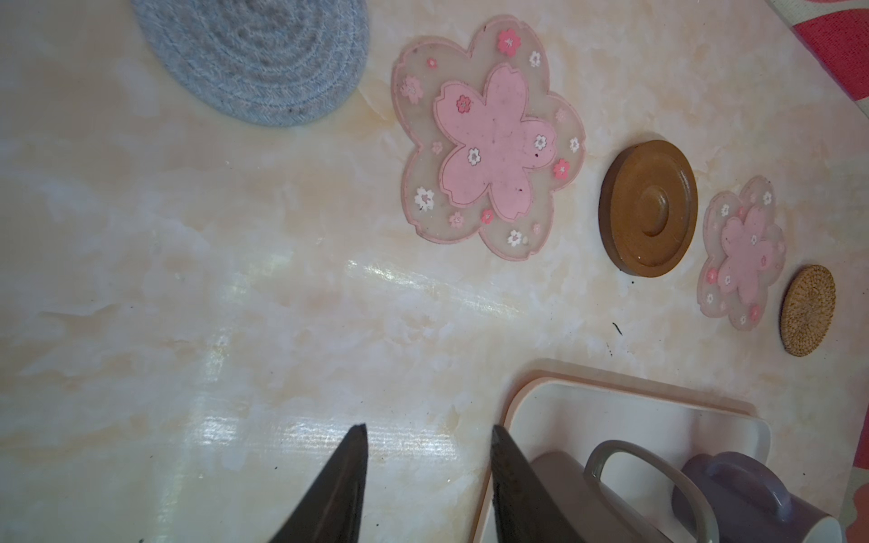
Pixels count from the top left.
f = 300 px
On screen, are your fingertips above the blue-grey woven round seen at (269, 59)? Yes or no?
No.
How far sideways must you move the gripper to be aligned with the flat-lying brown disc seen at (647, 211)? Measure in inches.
7.5 in right or so.
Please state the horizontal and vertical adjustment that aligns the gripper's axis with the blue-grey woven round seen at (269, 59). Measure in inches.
Go 3.3 in left and 4.2 in up.
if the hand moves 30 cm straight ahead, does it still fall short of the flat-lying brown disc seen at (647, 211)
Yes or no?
No
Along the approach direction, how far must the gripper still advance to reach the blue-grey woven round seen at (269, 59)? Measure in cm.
Still 12.5 cm.
